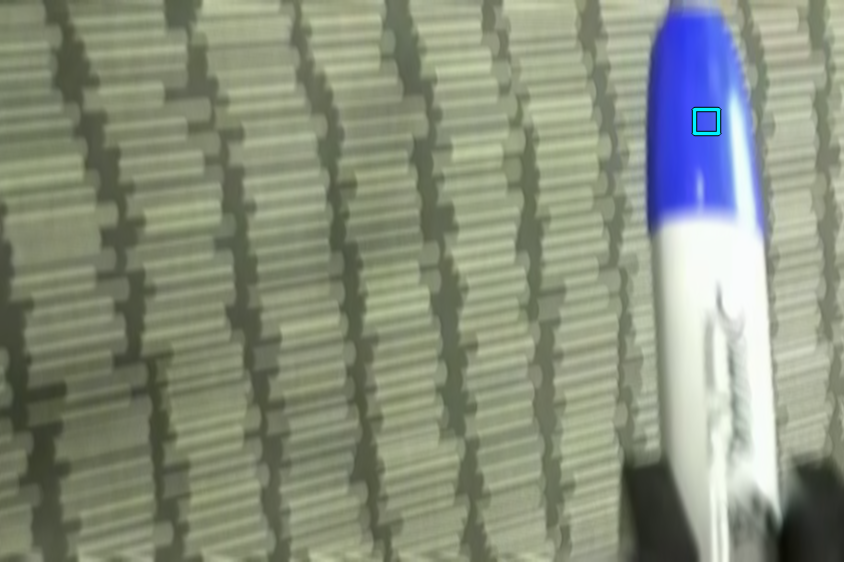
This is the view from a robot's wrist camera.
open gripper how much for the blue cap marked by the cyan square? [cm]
My estimate is 1.9 centimetres.
